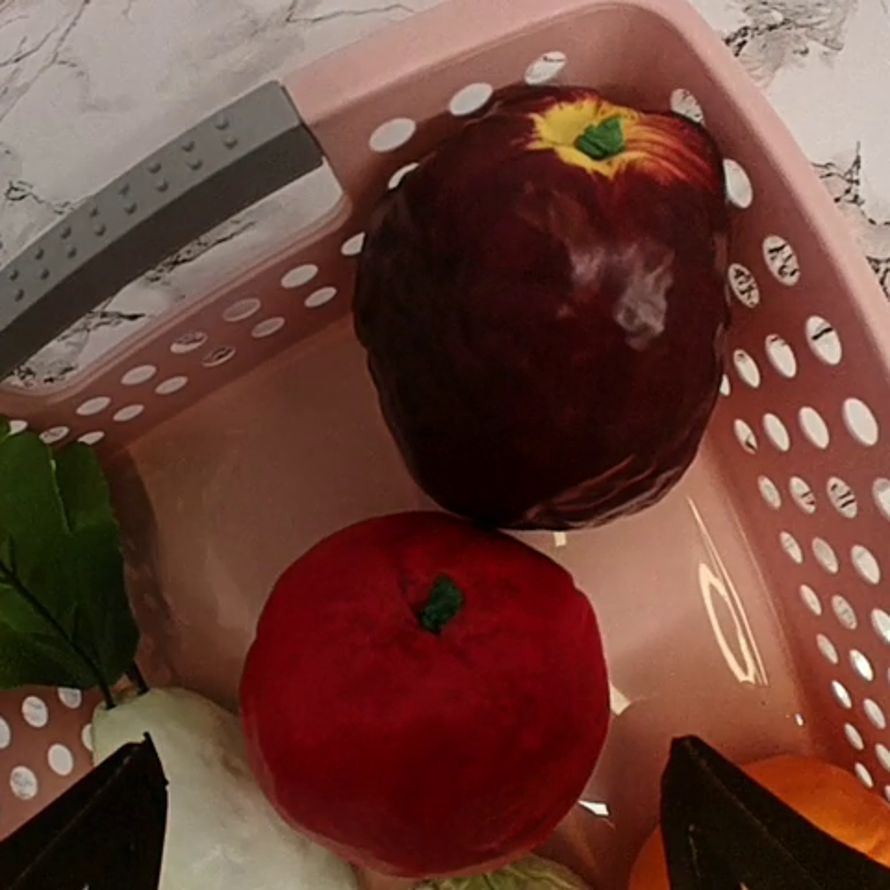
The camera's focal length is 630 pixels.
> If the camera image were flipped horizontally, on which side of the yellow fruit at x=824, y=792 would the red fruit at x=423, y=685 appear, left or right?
right
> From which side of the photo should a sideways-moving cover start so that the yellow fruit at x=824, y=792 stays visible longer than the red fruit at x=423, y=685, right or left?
left
